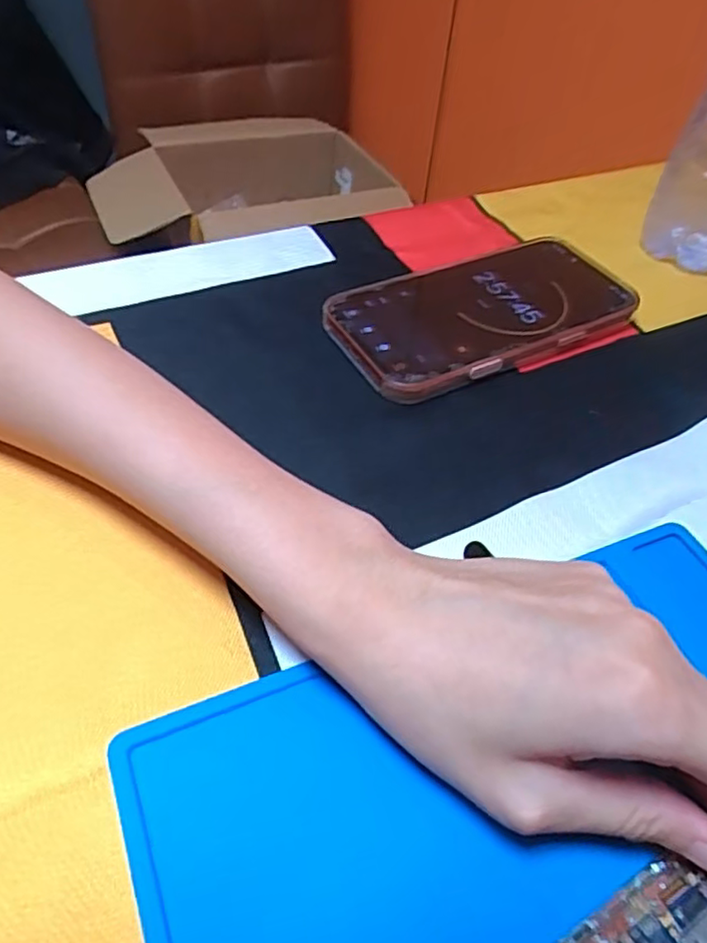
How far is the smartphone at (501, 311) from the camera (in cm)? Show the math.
Edges: (345, 357), (619, 282)
Actual span across the view ~ 15.3 cm
Span in the image = sqrt((619 - 345)**2 + (357 - 282)**2) = 284 px
Focal length ~ 650 px
Depth = focal length * actual span / span in the image = 650 * 15.3 / 284 = 35.0 cm
